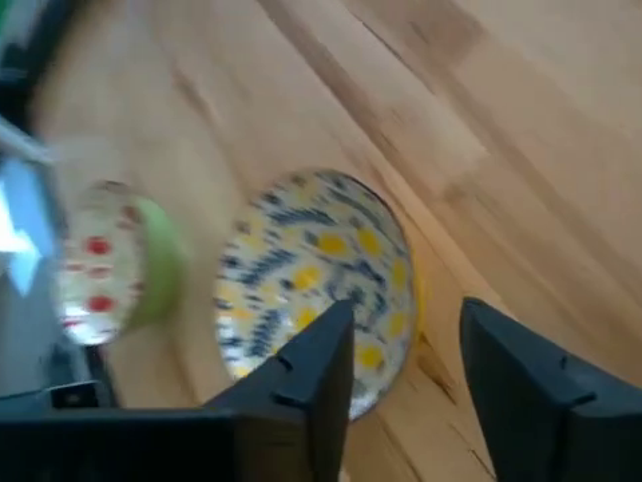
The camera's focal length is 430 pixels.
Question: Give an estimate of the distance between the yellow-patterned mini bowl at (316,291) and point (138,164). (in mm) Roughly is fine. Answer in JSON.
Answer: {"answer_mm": 259}

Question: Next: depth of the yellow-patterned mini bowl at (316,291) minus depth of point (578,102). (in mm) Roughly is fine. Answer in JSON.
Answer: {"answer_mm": 69}

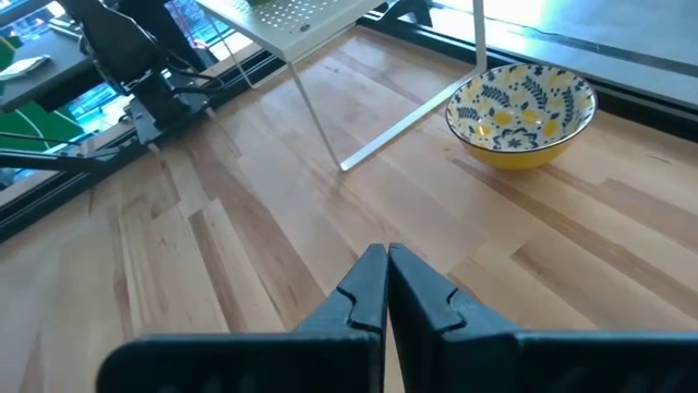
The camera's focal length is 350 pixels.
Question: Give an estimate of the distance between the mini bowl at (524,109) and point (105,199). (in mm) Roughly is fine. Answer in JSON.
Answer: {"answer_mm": 578}

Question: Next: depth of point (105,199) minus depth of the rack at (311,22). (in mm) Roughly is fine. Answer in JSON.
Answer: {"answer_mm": 218}

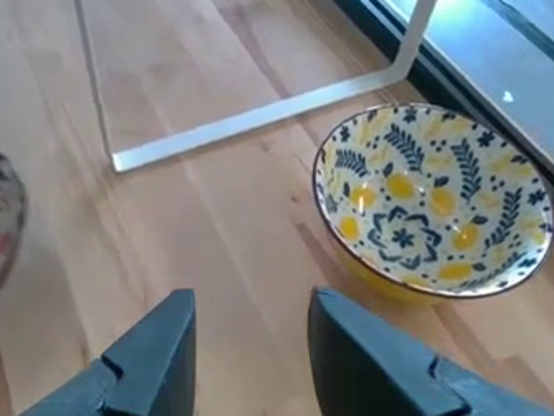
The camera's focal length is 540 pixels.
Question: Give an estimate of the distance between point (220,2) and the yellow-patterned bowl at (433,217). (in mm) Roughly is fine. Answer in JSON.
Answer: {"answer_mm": 255}

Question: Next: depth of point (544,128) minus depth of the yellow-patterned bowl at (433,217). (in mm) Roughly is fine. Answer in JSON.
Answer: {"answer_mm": 1307}

